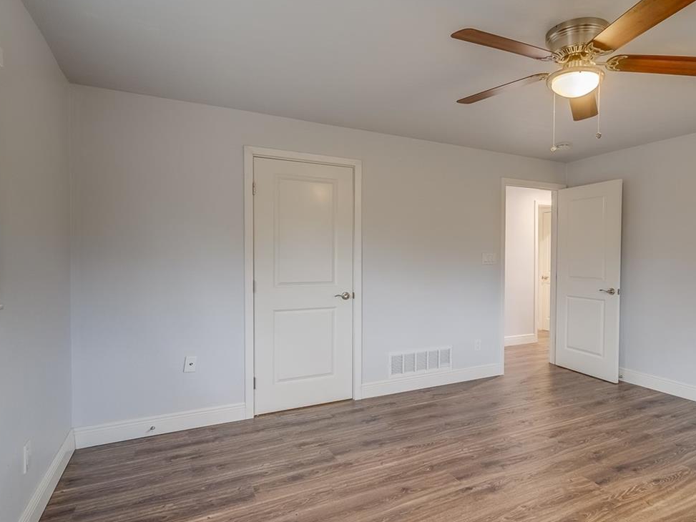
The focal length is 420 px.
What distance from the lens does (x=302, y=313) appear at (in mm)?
3756

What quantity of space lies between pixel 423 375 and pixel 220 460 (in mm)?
1993

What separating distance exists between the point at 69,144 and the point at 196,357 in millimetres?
1658

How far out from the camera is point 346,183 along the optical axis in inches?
152

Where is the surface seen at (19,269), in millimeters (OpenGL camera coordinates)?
(-1382, -43, -2146)

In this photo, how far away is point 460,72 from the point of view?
8.21 ft

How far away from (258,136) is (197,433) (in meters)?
2.31

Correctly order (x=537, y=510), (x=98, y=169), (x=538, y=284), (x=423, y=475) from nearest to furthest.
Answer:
(x=537, y=510)
(x=423, y=475)
(x=98, y=169)
(x=538, y=284)

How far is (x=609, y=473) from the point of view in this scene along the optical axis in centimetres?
226

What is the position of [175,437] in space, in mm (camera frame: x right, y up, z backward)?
(-1172, -1272, -3262)

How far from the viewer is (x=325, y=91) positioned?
118 inches

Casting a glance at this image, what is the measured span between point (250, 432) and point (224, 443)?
215 mm

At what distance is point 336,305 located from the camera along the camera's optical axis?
12.6 feet

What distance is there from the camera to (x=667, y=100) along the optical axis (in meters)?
2.64

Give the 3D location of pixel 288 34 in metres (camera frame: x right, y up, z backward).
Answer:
(-0.26, 1.15, -2.28)

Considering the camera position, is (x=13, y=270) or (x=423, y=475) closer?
(x=13, y=270)

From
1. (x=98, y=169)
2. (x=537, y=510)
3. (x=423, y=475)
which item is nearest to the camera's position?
(x=537, y=510)

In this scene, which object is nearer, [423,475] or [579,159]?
[423,475]

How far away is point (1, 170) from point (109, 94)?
159 cm

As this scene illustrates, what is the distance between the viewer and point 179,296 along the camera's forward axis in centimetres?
341

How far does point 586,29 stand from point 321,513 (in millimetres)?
2681

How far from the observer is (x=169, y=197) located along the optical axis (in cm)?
339

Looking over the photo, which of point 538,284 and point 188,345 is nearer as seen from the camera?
point 188,345
